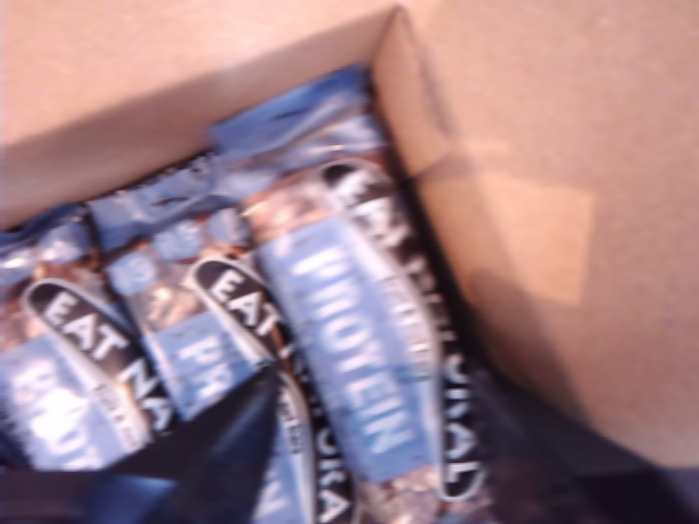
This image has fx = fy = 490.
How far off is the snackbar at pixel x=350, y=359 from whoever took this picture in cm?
12.1 centimetres
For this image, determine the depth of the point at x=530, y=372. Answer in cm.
11.2 centimetres
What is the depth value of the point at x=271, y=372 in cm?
12.2 centimetres
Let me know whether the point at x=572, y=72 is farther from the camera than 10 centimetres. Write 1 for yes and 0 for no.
0
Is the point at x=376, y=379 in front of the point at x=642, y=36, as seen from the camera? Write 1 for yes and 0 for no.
0
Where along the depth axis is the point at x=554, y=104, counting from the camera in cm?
8.0 centimetres
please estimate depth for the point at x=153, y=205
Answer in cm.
13.8 centimetres
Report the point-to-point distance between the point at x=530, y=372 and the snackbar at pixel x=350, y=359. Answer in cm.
4.2 centimetres
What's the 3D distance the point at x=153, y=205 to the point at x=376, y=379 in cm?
7.8 centimetres
